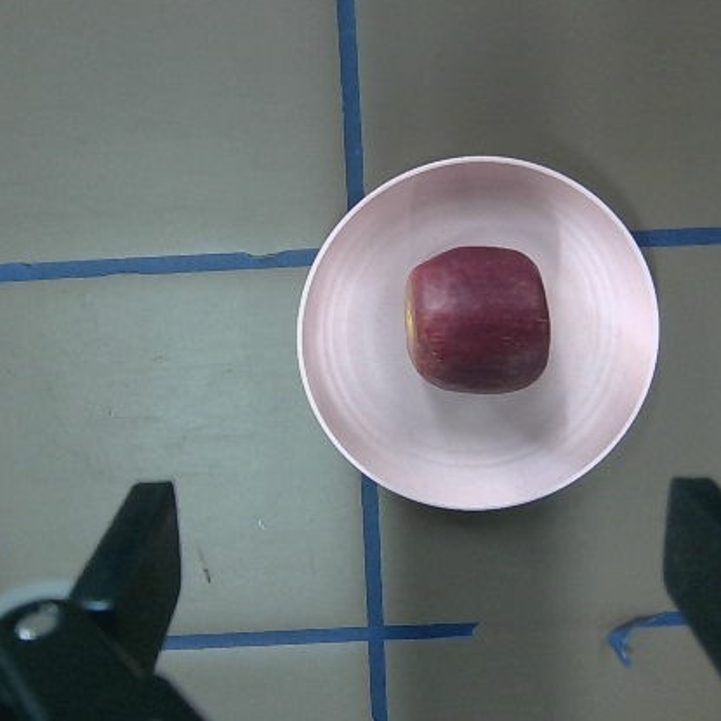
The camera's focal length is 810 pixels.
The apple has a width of seven centimetres.
